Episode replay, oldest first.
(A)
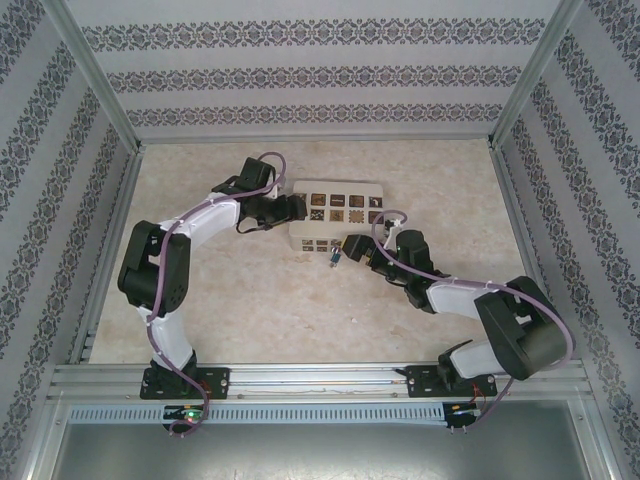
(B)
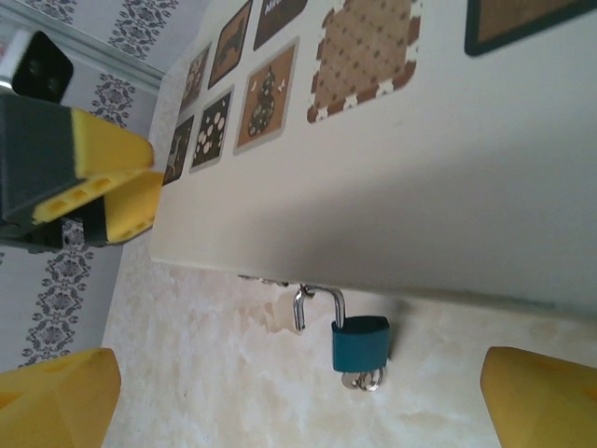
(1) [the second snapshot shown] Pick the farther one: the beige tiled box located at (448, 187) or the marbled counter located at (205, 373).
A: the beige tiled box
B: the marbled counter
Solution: B
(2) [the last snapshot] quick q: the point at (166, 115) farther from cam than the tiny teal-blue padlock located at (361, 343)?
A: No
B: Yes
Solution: B
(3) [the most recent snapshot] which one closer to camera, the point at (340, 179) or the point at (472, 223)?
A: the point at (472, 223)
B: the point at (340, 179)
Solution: A
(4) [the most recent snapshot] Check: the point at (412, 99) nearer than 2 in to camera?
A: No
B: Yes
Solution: A
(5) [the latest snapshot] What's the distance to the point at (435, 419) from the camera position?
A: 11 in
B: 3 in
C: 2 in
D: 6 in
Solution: D
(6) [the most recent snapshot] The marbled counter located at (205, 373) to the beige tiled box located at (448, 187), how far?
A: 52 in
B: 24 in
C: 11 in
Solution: C
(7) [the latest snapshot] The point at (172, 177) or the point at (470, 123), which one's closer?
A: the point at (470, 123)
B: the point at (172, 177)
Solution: A
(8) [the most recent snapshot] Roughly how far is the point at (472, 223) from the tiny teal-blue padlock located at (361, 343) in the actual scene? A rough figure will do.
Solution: 4 in
